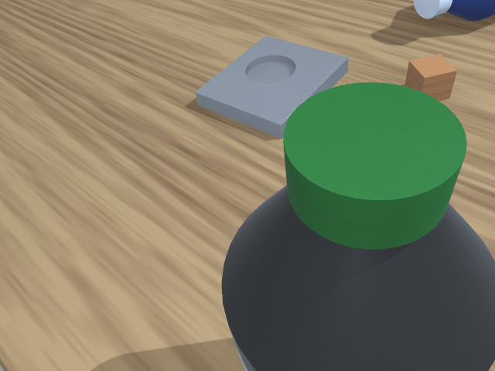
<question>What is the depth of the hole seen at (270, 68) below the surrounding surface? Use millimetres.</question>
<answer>6</answer>
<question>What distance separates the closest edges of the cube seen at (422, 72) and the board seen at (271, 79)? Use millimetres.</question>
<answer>48</answer>
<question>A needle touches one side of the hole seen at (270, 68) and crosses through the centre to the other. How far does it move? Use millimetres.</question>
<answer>41</answer>
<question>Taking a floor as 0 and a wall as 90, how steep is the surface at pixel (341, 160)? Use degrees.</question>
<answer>0</answer>
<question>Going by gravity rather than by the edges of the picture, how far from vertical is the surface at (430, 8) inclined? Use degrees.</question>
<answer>0</answer>
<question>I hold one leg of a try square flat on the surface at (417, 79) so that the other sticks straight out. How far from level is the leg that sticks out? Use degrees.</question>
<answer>0</answer>
